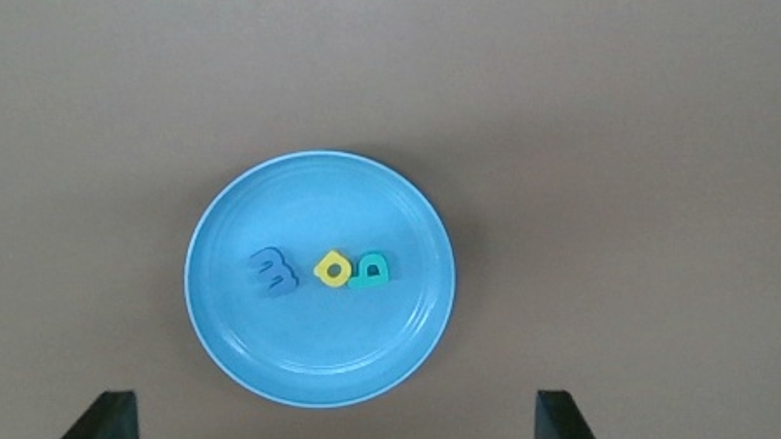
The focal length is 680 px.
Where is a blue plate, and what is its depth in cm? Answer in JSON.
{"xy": [303, 342], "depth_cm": 52.0}
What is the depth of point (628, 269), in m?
0.535
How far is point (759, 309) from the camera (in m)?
0.547
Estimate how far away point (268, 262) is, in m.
0.510
